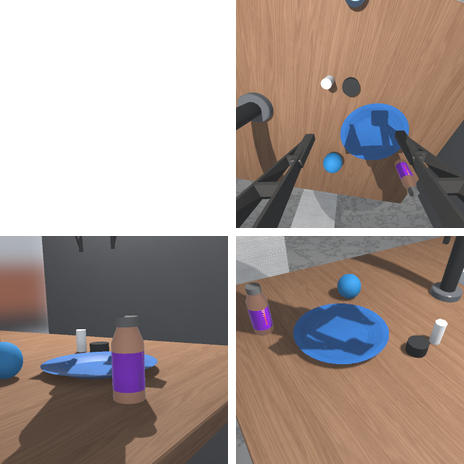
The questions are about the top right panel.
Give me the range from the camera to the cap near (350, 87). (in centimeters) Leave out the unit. 30.5
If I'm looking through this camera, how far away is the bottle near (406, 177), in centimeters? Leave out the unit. 38.2
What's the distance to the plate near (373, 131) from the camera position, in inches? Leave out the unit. 15.4
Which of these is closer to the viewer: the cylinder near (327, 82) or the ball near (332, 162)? cylinder
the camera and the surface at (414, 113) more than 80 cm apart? no
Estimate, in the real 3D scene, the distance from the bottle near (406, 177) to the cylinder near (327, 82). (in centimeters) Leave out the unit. 38.2
